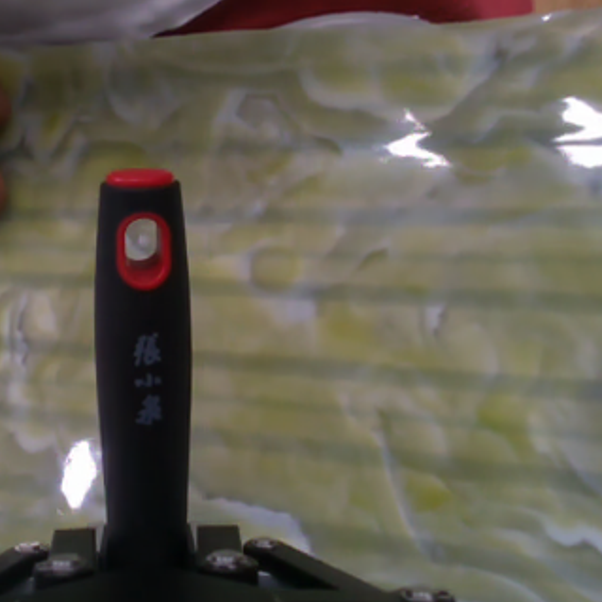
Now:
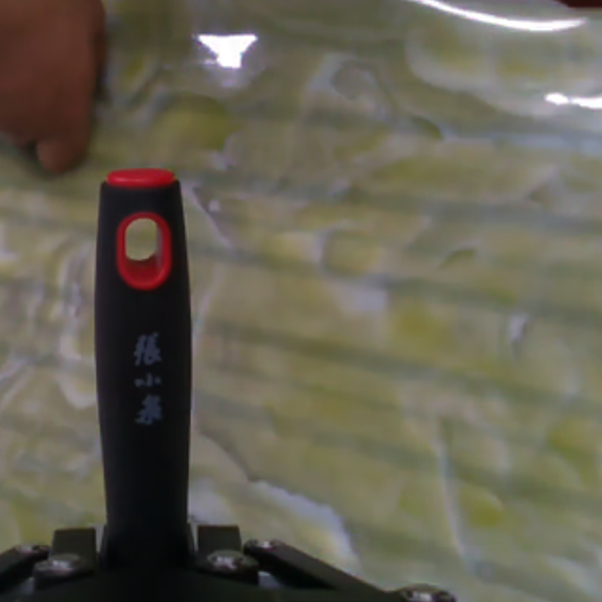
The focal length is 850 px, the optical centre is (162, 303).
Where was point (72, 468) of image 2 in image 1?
[32, 514]
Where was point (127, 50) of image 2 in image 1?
[43, 108]
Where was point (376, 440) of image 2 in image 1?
[321, 442]
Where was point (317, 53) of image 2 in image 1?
[220, 90]
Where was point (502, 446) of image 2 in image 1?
[438, 429]
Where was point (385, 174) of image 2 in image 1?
[297, 192]
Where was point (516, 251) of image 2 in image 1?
[424, 247]
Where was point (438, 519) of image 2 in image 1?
[389, 509]
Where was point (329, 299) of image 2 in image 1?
[260, 314]
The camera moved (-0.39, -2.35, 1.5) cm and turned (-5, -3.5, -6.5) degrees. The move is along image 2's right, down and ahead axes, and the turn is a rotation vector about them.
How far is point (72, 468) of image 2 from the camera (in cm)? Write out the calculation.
Match in image 1: (32, 514)
Lens distortion: small
Corrected for the turn = (32, 514) rotated by (5, 3.5, 6.5) degrees = (68, 423)
Disparity in y = 423 - 468 = -45 px
Pixels from centre = 423 - 303 = 120 px
Depth = (focal length * move down - pixels from centre * move ahead) / disparity = (850 * (-2.35) - 120 * 1.5) / (-45) = (-1997.5 - 180) / (-45) = -2177.5 / (-45) = 48.4 cm
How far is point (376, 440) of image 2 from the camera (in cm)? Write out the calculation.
Match in image 1: (321, 442)
Lens distortion: small
Corrected for the turn = (321, 442) rotated by (5, 3.5, 6.5) degrees = (361, 388)
Disparity in y = 388 - 440 = -52 px
Pixels from centre = 388 - 303 = 85 px
Depth = (focal length * move down - pixels from centre * move ahead) / disparity = (850 * (-2.35) - 85 * 1.5) / (-52) = (-1997.5 - 127.5) / (-52) = -2125 / (-52) = 40.9 cm
